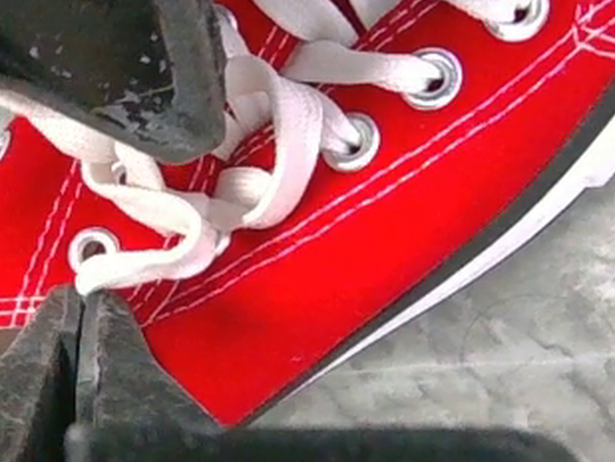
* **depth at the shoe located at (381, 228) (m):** 0.15
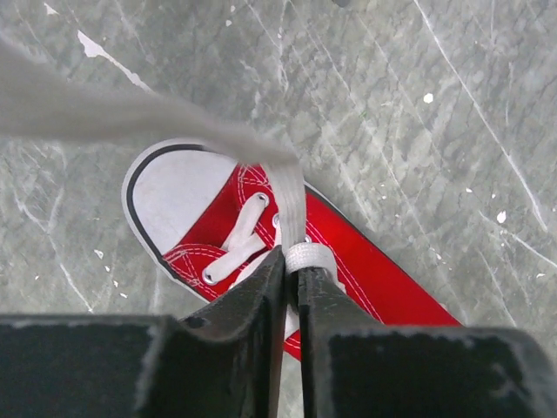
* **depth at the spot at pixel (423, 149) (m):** 0.25
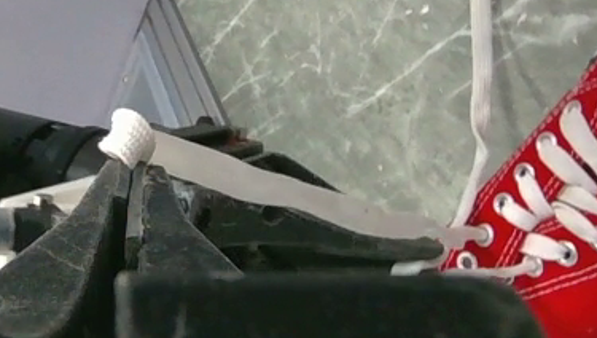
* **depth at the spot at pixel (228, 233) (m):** 0.24
